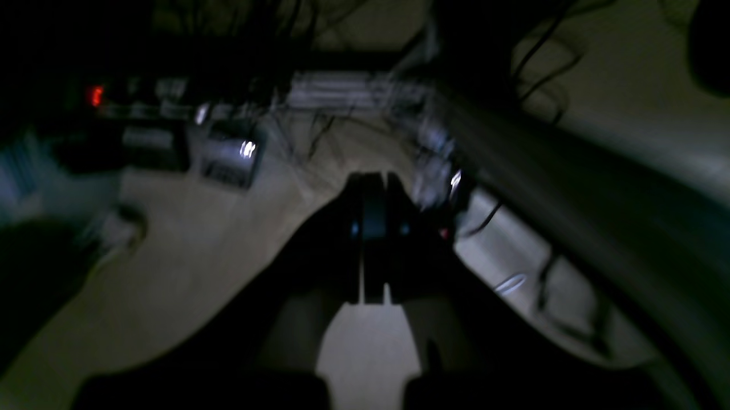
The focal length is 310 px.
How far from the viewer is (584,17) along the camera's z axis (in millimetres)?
429

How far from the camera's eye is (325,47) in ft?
1.46

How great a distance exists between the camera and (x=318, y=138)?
1.696 feet

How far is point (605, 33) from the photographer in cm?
43.6

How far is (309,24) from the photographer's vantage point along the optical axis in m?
0.44

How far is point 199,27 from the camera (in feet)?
1.43
